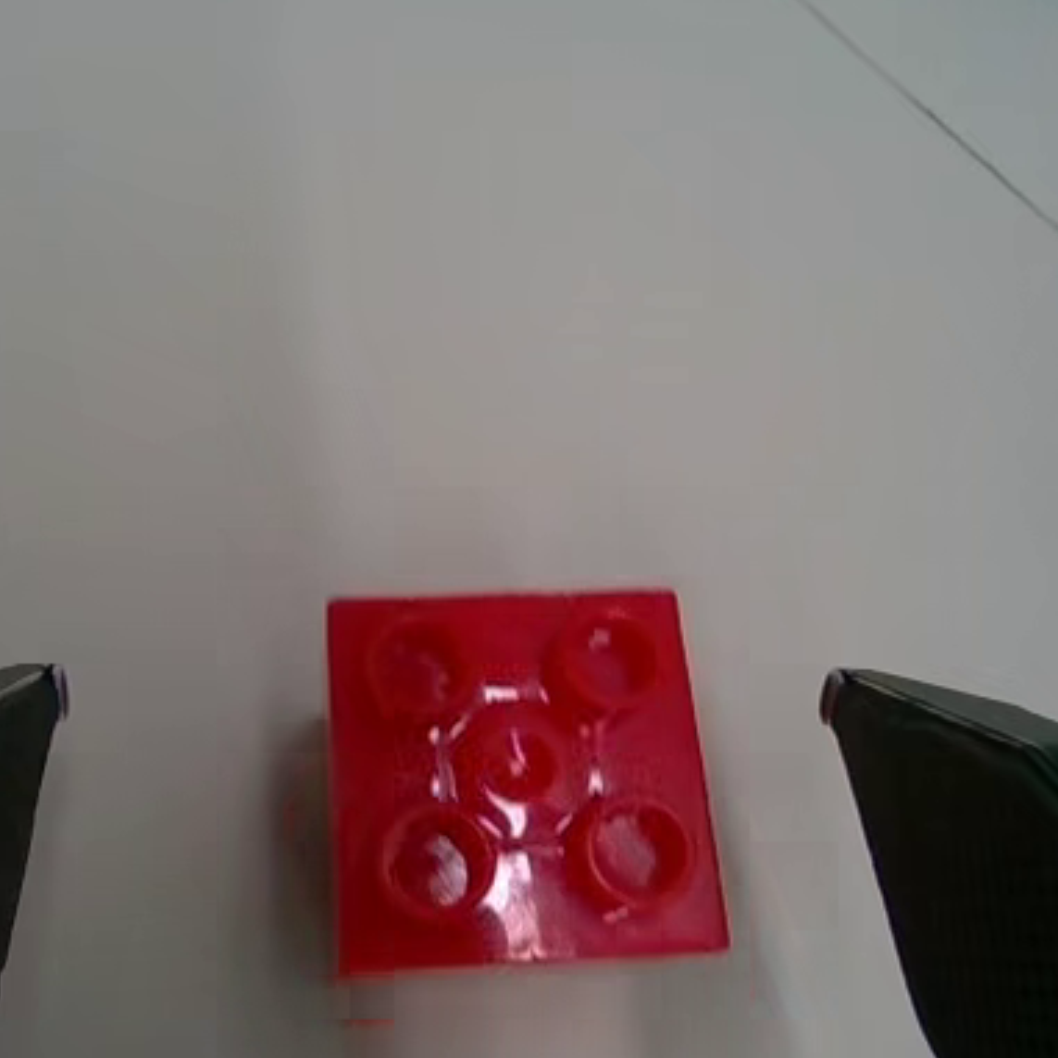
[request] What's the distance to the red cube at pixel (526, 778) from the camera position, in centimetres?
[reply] 9.6 centimetres
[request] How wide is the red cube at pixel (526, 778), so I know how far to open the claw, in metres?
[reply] 0.033 metres
